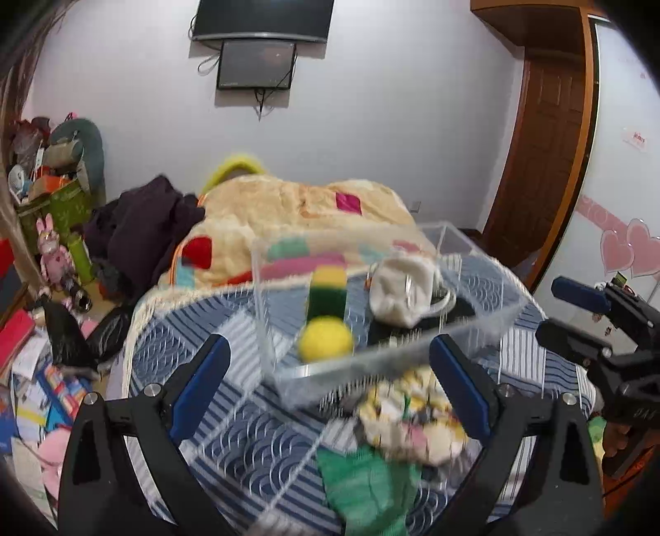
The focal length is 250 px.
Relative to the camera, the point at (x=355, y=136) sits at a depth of 1426 millimetres.
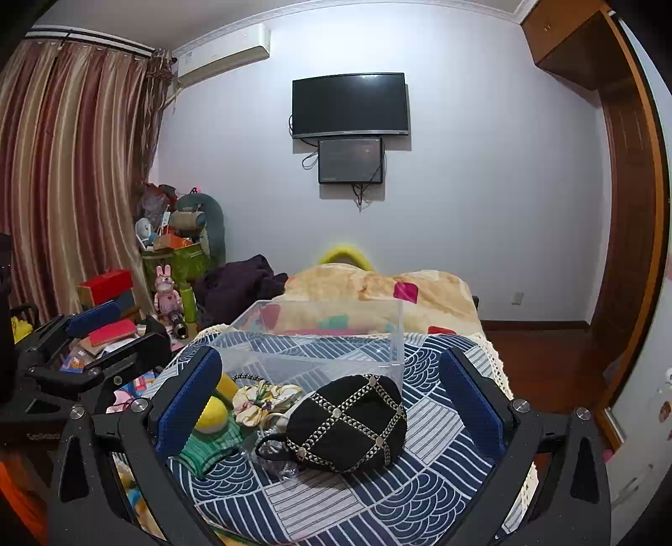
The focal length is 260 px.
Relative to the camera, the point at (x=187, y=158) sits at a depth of 1733 millimetres.
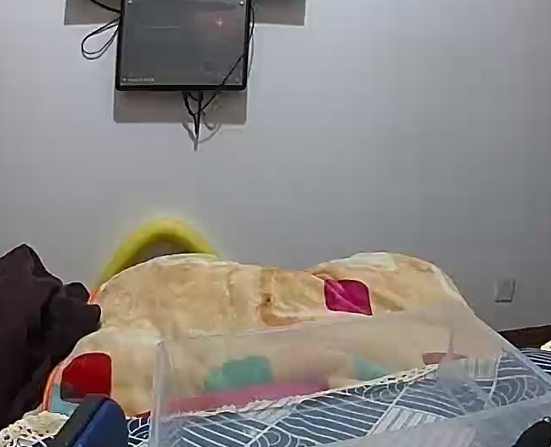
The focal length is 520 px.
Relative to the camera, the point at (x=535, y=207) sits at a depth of 1871 millimetres.
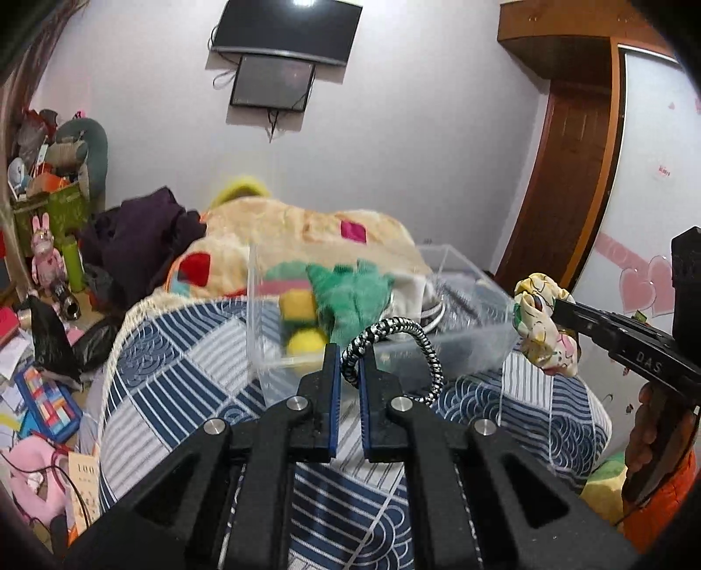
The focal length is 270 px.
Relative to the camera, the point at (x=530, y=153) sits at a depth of 1778 millimetres.
